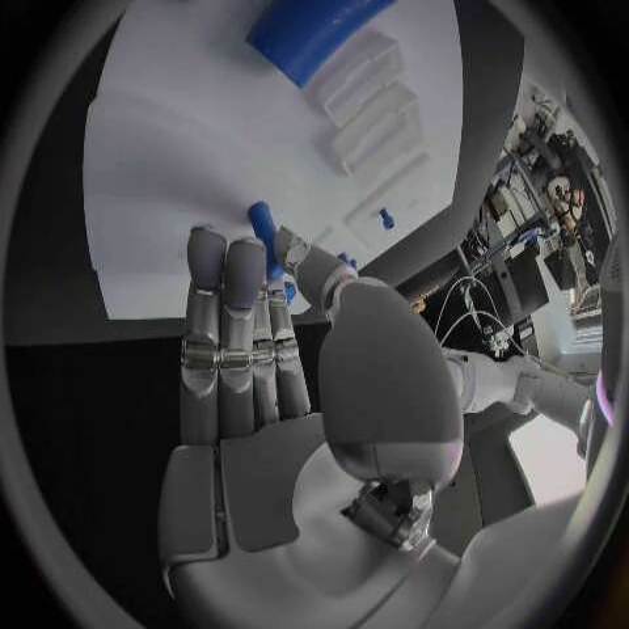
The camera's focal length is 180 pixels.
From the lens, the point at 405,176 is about 15 centimetres away.
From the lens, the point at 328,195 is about 15 centimetres away.
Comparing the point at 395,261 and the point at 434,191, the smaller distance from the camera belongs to the point at 434,191.
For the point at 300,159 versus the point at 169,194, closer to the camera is the point at 169,194.
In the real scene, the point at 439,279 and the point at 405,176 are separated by 132 centimetres, point to point.
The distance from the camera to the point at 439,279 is 112 centimetres.
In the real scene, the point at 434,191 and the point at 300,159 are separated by 21 centimetres, point to point.
